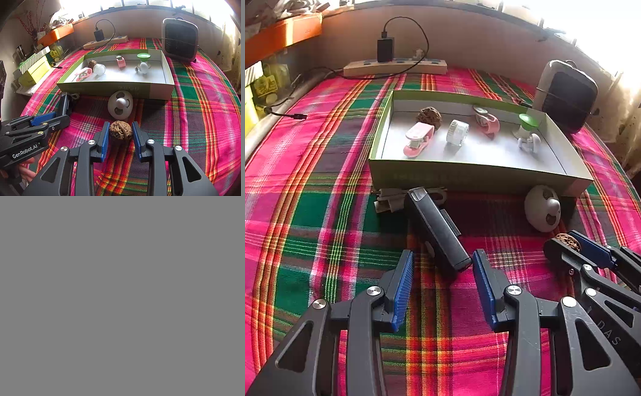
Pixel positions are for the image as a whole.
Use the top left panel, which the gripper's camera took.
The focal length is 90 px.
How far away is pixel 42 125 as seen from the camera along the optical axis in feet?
0.275

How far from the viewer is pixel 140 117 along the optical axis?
13.7cm

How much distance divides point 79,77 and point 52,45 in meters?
0.490

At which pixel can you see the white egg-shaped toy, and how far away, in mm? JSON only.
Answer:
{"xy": [120, 105], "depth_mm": 131}

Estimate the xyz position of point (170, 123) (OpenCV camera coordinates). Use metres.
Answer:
(0.075, 0.034, 0.120)

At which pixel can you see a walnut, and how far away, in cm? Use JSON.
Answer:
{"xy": [120, 130], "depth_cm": 10.4}

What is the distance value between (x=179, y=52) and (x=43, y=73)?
632 millimetres

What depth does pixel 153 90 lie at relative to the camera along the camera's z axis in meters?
0.136

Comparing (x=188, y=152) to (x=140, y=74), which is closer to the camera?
(x=188, y=152)

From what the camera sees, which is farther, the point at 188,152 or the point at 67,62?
the point at 67,62

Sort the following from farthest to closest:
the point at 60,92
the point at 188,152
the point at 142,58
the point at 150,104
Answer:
1. the point at 60,92
2. the point at 142,58
3. the point at 150,104
4. the point at 188,152

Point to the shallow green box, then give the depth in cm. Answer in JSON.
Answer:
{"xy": [114, 89], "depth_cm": 15.4}

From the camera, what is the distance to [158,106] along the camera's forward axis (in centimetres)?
14.3

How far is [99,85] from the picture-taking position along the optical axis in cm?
15.5

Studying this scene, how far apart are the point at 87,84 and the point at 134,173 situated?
158 mm

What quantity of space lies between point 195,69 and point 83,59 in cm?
35.2

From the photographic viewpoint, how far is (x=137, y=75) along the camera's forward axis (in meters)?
0.201

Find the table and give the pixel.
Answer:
(203, 105)

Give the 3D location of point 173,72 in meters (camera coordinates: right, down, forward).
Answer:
(0.133, -0.071, 0.193)

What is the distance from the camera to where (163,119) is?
0.419ft

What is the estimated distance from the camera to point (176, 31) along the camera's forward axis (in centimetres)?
16.8
